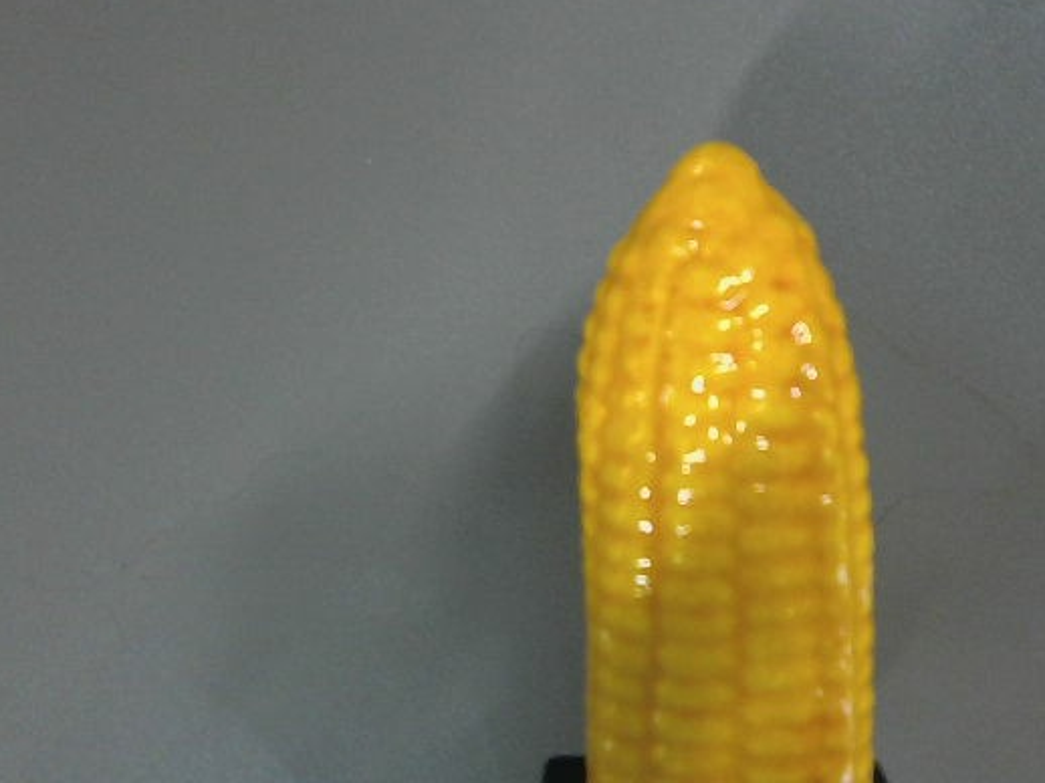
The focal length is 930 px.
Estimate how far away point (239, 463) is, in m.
0.21
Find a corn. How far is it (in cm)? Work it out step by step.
Pixel: (725, 499)
Edges: (581, 469), (866, 460)
Apparent size = sqrt((866 - 581)^2 + (469 - 460)^2) = 285 px
Actual size ≈ 4.0 cm
Depth = focal length * actual size / apparent size = 930 * 4.0 / 285 = 13.1 cm
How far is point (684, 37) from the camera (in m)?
0.19
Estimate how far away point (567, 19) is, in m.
0.19
